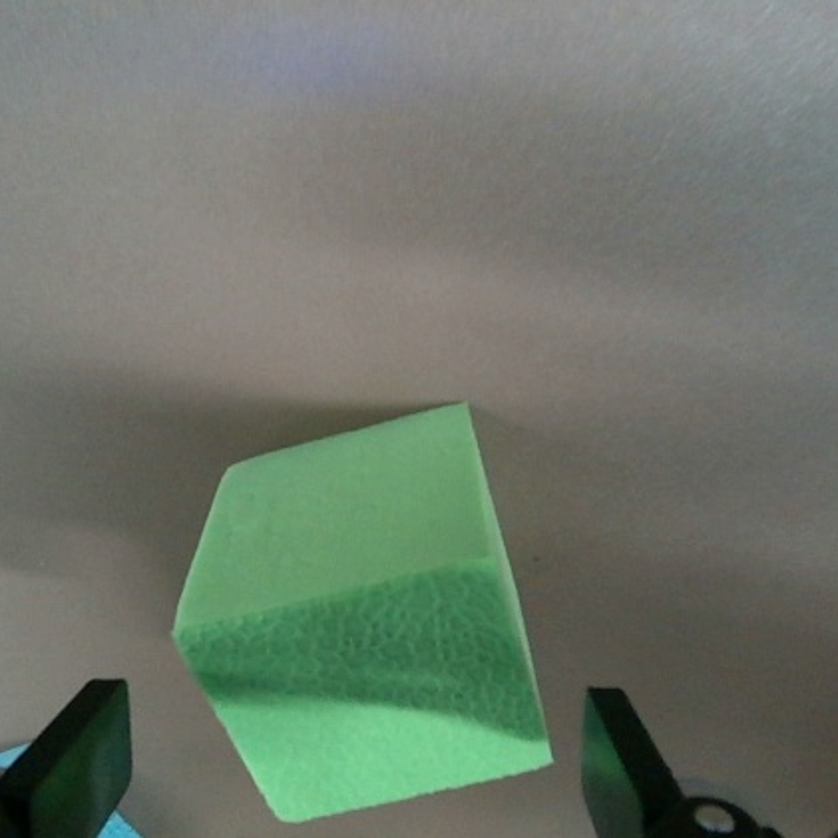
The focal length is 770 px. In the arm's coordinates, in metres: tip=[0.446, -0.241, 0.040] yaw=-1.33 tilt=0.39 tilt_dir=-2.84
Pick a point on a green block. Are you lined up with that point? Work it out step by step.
Green block: pixel (349, 624)
Where the gripper would land: (357, 724)
Offset right in the image: about 0.001 m
Offset up in the image: about 0.040 m
Image right, in the arm's axes = (cos(yaw), sin(yaw)) = (cos(-1.33), sin(-1.33)) = (0.238, -0.971)
Image up, in the arm's axes = (-sin(yaw), cos(yaw)) = (0.971, 0.238)
Move = offset right * image right + offset up * image up = 0.001 * (0.238, -0.971) + 0.040 * (0.971, 0.238) = (0.039, 0.009) m
Target = tip + move = (0.446, -0.241) + (0.039, 0.009) = (0.485, -0.232) m
Length of the move = sqrt(0.039^2 + 0.009^2) = 0.040 m
Lined up (within 0.02 m)? 0.040 >= 0.02, so no
